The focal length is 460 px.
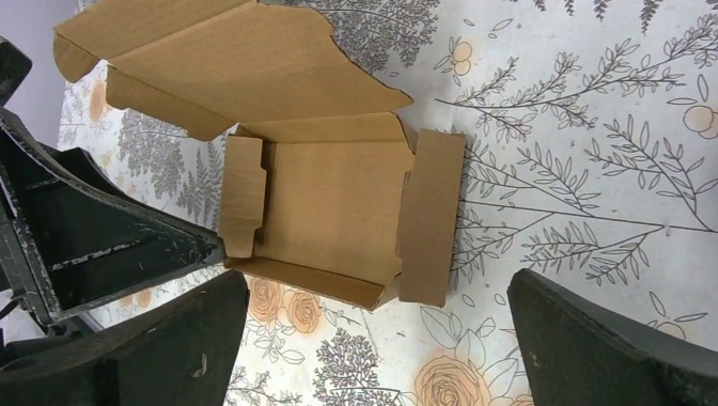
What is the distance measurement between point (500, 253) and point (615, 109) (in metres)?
0.074

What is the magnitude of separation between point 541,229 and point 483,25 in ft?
0.327

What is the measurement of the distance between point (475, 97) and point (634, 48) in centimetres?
6.7

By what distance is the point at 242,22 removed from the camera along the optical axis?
0.172 meters

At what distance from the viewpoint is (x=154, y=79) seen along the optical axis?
0.243 m

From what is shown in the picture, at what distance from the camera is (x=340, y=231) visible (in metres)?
0.265

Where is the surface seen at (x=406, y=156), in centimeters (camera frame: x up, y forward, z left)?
(2.4, 23.9, -2.5)

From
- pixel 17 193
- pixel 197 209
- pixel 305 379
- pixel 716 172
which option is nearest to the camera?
pixel 716 172

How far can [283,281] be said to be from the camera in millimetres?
259

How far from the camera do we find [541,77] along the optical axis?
196mm

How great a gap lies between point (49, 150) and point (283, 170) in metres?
0.150

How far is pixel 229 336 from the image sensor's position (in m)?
0.133

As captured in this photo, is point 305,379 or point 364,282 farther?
point 305,379

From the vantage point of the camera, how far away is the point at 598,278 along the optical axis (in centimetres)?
17.3

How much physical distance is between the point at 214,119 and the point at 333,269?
0.383 feet

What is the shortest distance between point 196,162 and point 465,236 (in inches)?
9.84

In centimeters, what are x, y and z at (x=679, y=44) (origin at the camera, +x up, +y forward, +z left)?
(5.7, 16.3, -11.6)

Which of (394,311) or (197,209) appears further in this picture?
(197,209)

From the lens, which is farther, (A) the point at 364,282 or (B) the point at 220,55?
(A) the point at 364,282

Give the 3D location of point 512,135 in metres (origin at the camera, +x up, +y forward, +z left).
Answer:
(0.030, 0.202, -0.068)

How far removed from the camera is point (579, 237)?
0.179 meters

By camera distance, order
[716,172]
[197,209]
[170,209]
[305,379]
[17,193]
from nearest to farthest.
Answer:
[716,172] < [17,193] < [305,379] < [197,209] < [170,209]

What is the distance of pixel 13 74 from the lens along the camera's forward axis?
27.1 centimetres
